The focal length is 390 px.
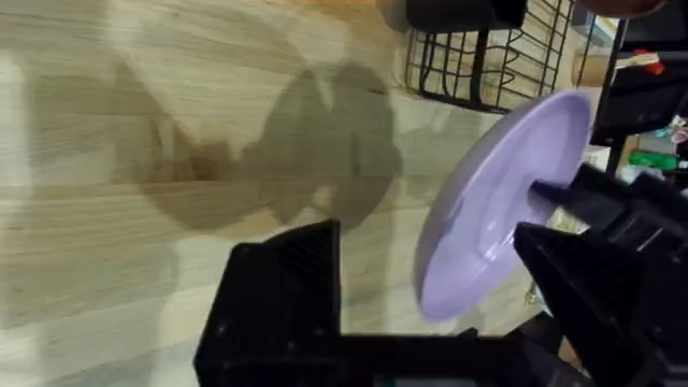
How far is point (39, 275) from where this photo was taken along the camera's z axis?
253mm

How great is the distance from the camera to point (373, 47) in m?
0.40

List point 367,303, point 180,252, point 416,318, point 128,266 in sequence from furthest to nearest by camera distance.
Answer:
point 416,318
point 367,303
point 180,252
point 128,266

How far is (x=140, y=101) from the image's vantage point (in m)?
0.27

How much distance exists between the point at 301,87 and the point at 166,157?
13.3cm

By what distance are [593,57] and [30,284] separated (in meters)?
0.89

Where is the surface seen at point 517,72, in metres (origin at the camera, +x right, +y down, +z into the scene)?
(0.273, -0.193, 0.605)

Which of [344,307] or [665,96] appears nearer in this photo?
[344,307]

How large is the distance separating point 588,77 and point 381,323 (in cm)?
60.7

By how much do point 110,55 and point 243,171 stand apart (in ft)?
0.41

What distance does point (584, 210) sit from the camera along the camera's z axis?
29.2cm

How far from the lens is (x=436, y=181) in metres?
0.53

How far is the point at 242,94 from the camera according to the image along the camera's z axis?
0.32 meters

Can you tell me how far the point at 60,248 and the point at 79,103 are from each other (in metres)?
0.10

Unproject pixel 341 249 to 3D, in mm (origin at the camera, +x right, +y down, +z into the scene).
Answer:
(0, 58, 435)

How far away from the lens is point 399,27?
16.39 inches

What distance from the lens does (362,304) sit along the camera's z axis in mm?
485

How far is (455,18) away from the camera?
1.094 ft

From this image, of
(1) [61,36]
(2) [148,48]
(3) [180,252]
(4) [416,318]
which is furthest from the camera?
(4) [416,318]

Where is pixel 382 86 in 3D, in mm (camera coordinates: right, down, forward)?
(44, -119, 420)

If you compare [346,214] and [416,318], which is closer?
[346,214]

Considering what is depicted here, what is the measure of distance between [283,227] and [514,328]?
0.73 metres
